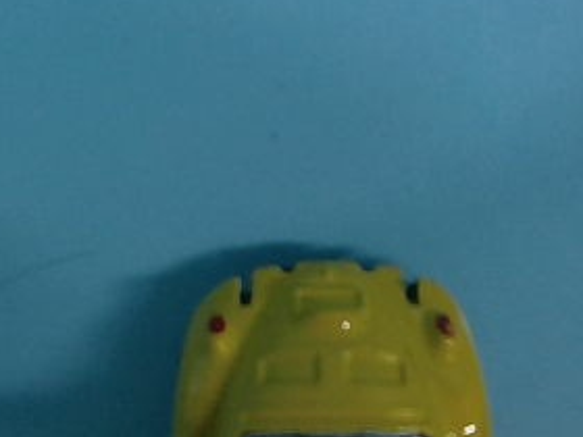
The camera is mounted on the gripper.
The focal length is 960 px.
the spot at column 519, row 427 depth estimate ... 0.17 m.
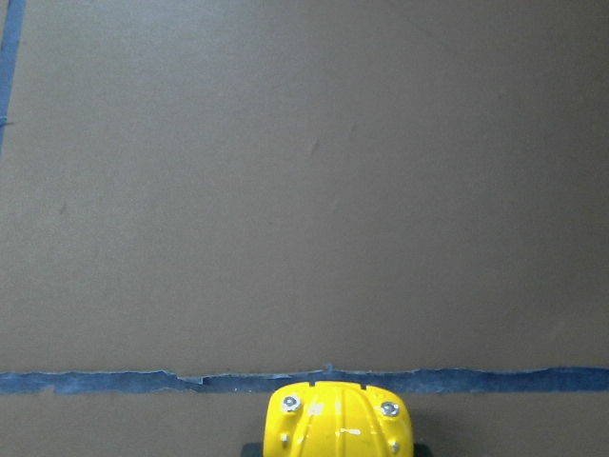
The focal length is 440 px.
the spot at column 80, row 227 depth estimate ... 0.21 m.
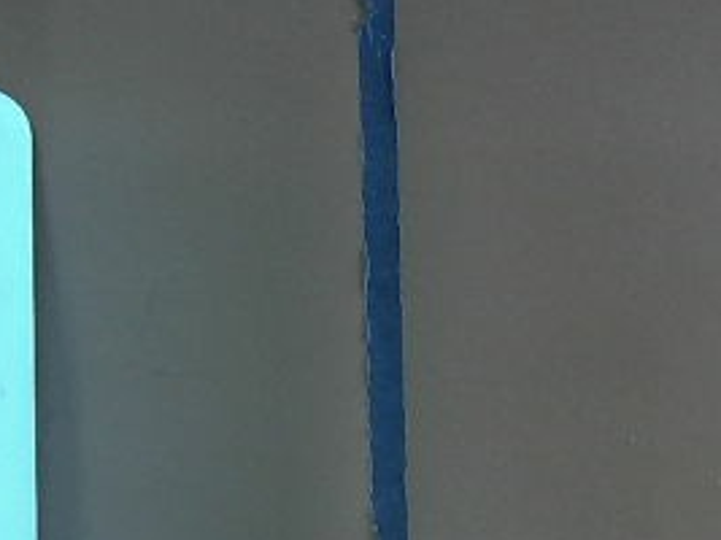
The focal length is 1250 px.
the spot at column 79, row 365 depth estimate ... 0.36 m.
